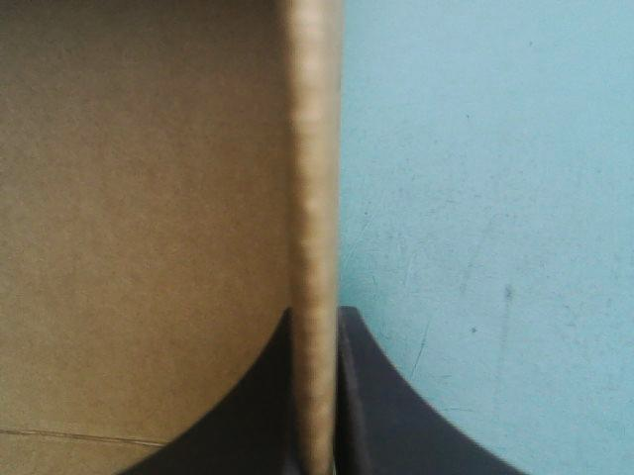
1. Find the distance between the surface at x=606, y=177 and the camera. Answer in a sentence.
The surface at x=606, y=177 sits about 14.8 inches away.
2. Tell me how far into the scene the surface at x=540, y=233 sits, measured from the camera. Tell me briefly.
14.5 inches, roughly.
3. how far the surface at x=549, y=331 from the surface at x=389, y=170
Tell me briefly.
Roughly 6.5 inches.
4. Camera distance of the surface at x=439, y=270? Tell me briefly.
Roughly 14.5 inches from the viewpoint.
